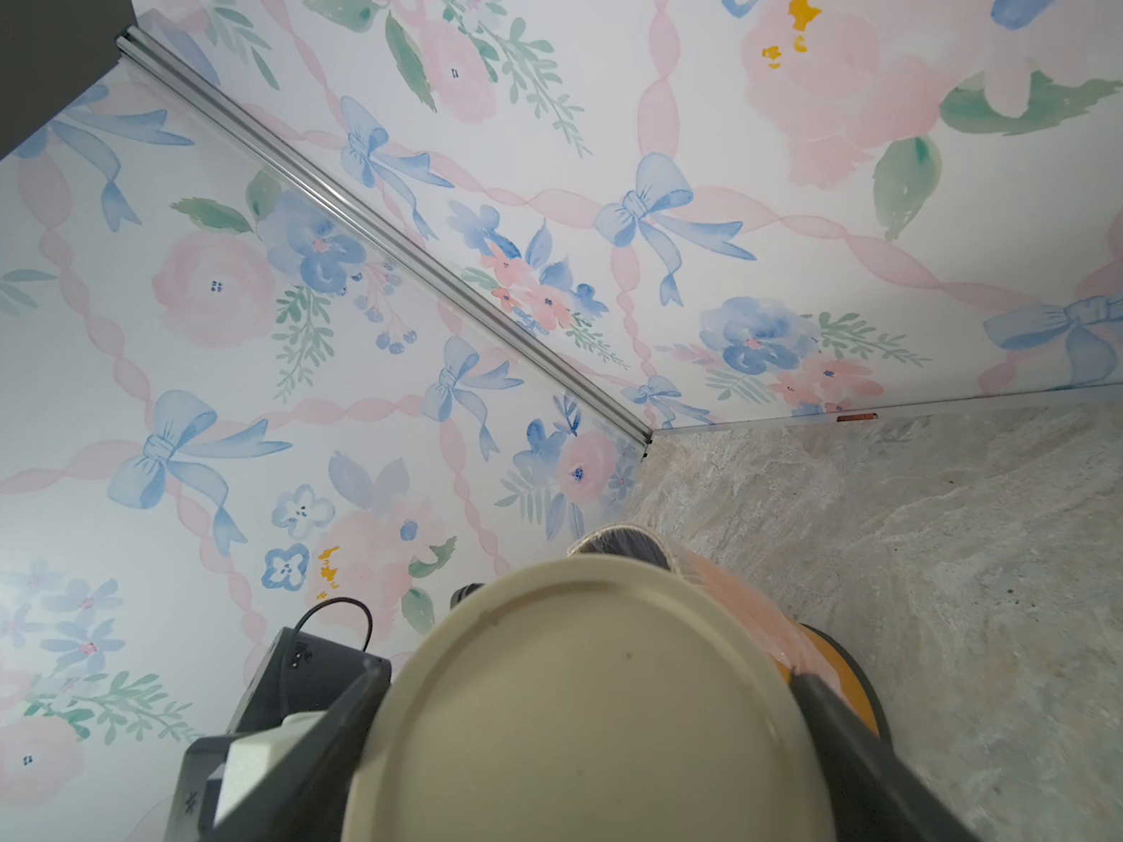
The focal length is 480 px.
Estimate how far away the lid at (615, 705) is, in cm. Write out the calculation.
Actual size ≈ 7.6 cm
Opposite edges: (381, 705), (795, 705)
Size in the image = 795 - 381 = 414 px
Depth = focal length · actual size / size in the image = 480 · 7.6 / 414 = 8.8 cm
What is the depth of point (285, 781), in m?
0.068
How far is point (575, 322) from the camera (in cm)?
78.0
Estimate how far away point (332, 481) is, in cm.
70.9
